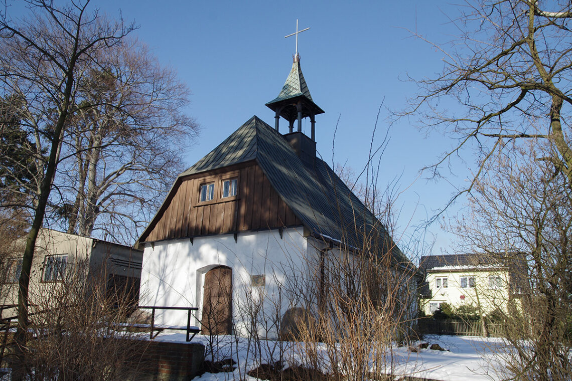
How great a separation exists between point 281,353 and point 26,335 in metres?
3.68

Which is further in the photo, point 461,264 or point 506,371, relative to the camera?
point 461,264

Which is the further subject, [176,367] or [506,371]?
[176,367]

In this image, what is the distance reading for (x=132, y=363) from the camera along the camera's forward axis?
707 centimetres

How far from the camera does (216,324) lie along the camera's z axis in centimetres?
720

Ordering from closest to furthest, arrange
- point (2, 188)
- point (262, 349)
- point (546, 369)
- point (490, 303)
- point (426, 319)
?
point (546, 369)
point (490, 303)
point (262, 349)
point (2, 188)
point (426, 319)

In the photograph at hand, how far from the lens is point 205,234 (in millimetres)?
13156

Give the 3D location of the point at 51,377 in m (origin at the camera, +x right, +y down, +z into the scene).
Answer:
(-2.91, 2.32, 5.73)

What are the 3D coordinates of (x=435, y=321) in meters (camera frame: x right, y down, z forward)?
(7.70, 6.77, 23.84)

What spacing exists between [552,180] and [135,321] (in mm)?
6506

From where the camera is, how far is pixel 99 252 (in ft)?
58.7

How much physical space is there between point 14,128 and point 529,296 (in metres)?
12.4

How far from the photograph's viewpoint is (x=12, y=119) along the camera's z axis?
12.1m

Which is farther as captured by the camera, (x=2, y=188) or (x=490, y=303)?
(x=2, y=188)

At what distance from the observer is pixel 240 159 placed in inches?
520

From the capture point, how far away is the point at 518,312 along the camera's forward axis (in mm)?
5676

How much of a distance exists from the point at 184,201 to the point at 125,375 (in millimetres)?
7977

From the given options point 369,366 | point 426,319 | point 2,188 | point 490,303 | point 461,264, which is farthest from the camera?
point 426,319

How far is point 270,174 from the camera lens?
12773mm

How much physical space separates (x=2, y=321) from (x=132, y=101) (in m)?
14.9

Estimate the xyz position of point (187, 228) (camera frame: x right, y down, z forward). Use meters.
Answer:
(-2.91, 1.12, 13.70)

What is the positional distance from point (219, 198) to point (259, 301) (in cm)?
697

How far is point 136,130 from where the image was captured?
572 inches
